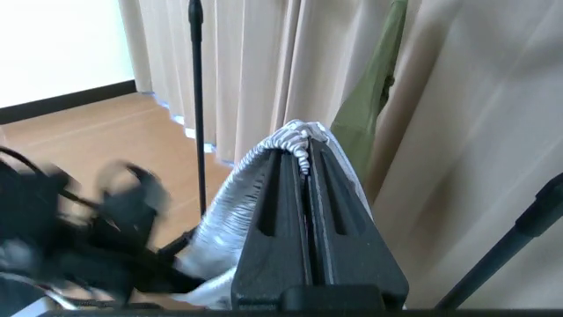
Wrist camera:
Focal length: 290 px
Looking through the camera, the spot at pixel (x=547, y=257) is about 53.9 cm away.
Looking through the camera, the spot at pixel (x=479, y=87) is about 47.5 cm away.
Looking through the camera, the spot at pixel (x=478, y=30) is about 43.8 cm away.
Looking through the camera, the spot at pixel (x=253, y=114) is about 85.1 cm away.
